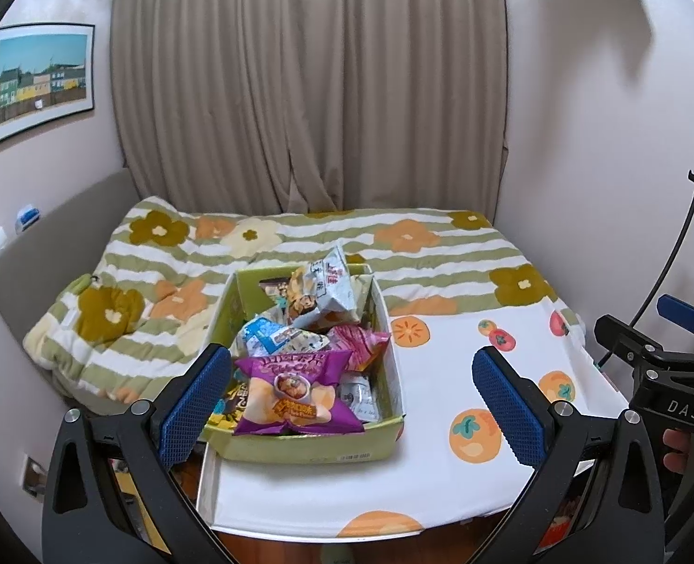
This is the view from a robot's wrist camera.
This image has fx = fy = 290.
Looking at point column 192, row 374 and point column 269, row 479, the camera sits closer to point column 192, row 374.
The distance from point column 342, row 310 to point column 192, row 374 is 278 mm.
Point column 387, row 216 and point column 456, row 368 are 980 mm apart.
In the comparison between point column 387, row 216 and point column 456, row 368, the closer to the camera is point column 456, row 368.
Point column 458, row 164 and point column 342, row 310 differ in depth, and the closer of them is point column 342, row 310.
The z-distance from the camera to point column 530, row 423 is 65 mm.
The vector from point column 269, row 479 to point column 530, row 423 has a length of 361 mm.
